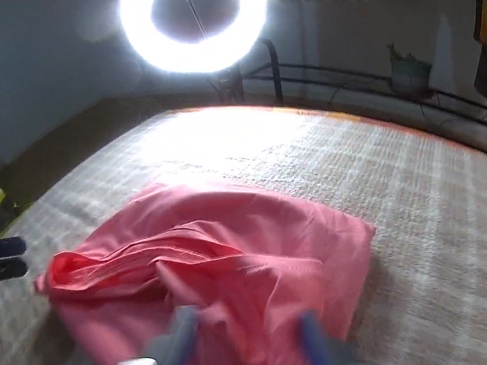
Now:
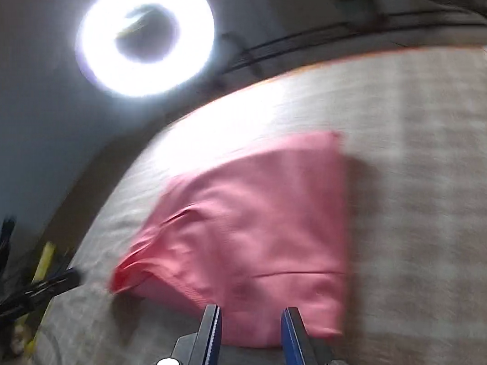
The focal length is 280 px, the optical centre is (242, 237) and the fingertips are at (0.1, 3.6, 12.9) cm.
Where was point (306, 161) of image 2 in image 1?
[326, 245]
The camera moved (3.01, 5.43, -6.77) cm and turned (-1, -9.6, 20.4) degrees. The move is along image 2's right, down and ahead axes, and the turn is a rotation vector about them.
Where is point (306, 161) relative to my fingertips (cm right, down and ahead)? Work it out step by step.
In image 1: (326, 245)
Lens distortion: small
With the camera's turn undone = (326, 245) rotated by (1, 9.6, -20.4) degrees = (376, 200)
Shift in x = 376 - 306 = 70 px
Pixels from centre = 376 - 242 = 134 px
Depth = (focal length · move right - pixels from centre · move ahead) / shift = (280 · 3.01 - 134 · (-6.77)) / 70 = (842.8 - (-907.18)) / 70 = 1749.98 / 70 = 25.0 cm
Right of the camera ≈ 5.9 cm
Down from the camera ≈ -7.1 cm
Offset = (right, down, depth) - fingertips = (5.9, -7.1, 25.0) - (0.1, 3.6, 12.9) = (5.8, -10.7, 12.1) cm
Between the fingers? no
